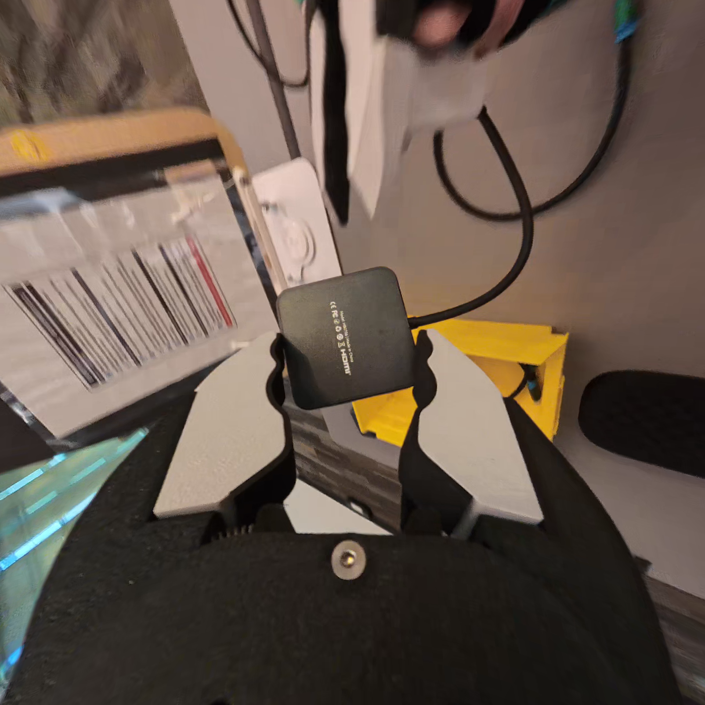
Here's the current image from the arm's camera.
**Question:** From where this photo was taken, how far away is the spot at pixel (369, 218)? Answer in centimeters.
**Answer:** Roughly 43.2 cm from the viewpoint.

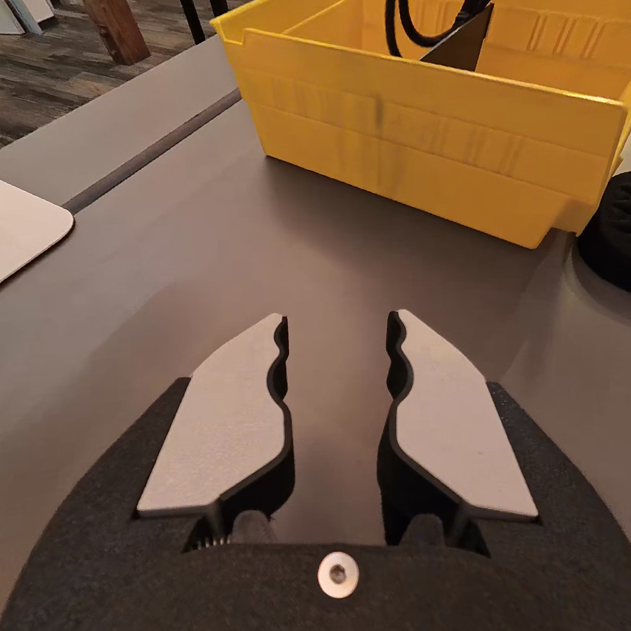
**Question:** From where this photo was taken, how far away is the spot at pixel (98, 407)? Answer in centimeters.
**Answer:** Roughly 20.8 cm from the viewpoint.

